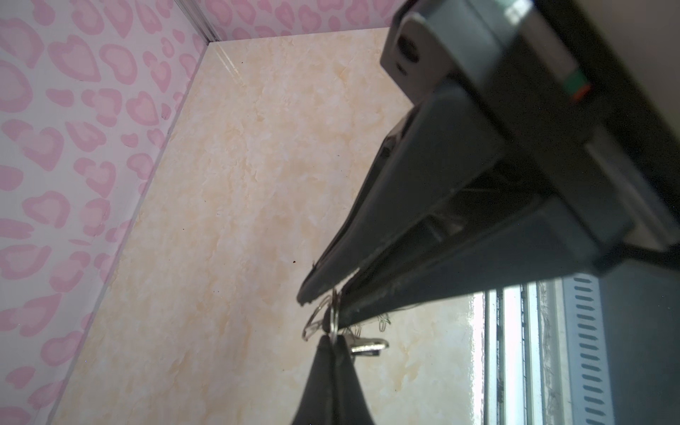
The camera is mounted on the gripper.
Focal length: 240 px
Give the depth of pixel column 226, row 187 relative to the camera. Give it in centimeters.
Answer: 50.9 centimeters
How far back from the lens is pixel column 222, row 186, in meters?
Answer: 0.512 meters
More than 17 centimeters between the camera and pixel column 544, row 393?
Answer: Yes
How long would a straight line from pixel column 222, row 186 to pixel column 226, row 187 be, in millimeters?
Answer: 11 millimeters
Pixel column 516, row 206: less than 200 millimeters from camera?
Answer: Yes
